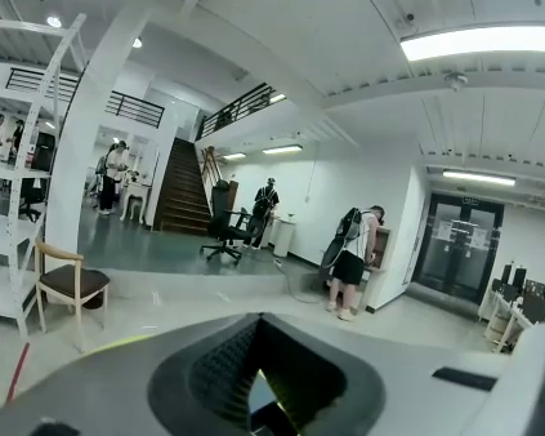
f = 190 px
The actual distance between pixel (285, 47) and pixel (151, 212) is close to 3.17 m.
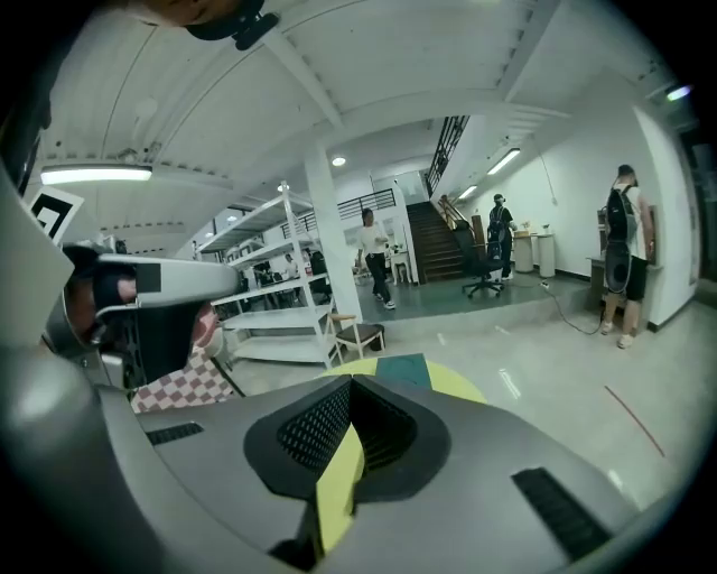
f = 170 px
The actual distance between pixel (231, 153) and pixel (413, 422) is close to 2.80 m.
